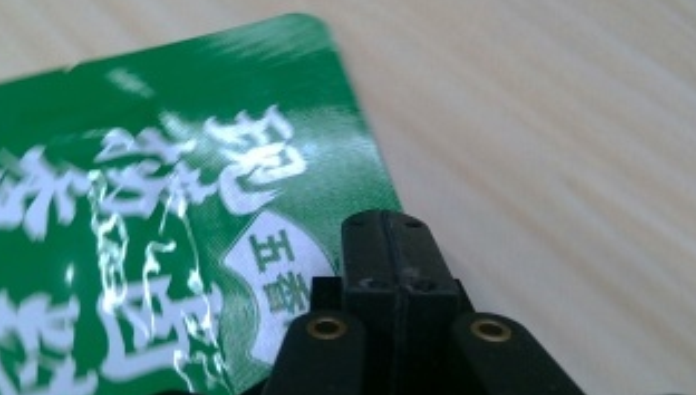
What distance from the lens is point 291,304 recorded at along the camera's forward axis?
0.347ft

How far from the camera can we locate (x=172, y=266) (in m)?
0.109

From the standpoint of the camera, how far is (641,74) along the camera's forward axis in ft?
0.510

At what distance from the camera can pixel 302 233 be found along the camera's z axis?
115mm

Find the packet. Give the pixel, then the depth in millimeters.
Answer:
[85,259], 107 millimeters

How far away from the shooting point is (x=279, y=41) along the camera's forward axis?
0.143 metres

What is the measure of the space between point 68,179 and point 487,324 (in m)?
0.102

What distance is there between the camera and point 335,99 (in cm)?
13.6

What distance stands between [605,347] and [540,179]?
0.045m

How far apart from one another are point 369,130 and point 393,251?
5.7 centimetres

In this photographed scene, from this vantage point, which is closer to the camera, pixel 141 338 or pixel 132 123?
pixel 141 338

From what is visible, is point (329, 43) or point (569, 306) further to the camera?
point (329, 43)

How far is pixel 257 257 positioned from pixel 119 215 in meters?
0.035

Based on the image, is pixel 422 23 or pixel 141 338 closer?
pixel 141 338

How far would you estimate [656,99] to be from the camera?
0.498 feet

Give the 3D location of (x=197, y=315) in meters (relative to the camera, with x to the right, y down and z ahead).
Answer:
(-0.033, 0.026, 0.105)

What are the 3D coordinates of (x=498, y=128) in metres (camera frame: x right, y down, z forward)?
(0.042, -0.019, 0.139)

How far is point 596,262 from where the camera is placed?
12.3cm
